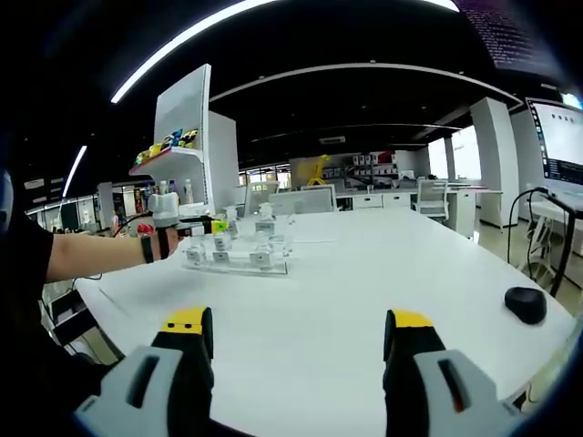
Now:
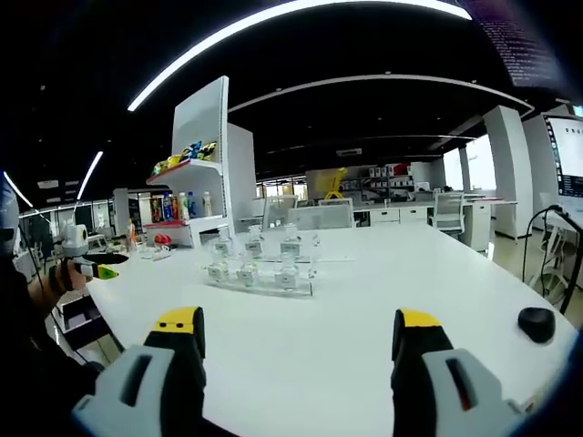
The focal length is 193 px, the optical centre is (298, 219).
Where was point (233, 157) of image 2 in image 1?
[215, 146]
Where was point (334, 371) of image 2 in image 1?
[309, 350]
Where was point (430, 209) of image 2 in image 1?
[413, 196]
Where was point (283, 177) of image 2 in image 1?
[267, 165]
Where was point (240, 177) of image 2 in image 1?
[223, 165]
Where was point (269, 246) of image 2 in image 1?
[245, 226]
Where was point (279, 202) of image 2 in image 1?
[261, 189]
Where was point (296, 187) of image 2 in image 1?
[280, 175]
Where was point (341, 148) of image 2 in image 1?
[324, 136]
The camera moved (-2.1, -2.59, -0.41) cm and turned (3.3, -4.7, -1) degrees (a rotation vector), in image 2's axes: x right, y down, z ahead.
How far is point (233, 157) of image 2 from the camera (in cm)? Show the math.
Same point in image 1: (215, 146)
Lens distortion: too large to triangulate
Depth by eye ≈ 332.3 cm
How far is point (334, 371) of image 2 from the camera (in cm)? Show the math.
Same point in image 1: (309, 350)
Lens distortion: too large to triangulate
Depth by eye ≈ 18.9 cm
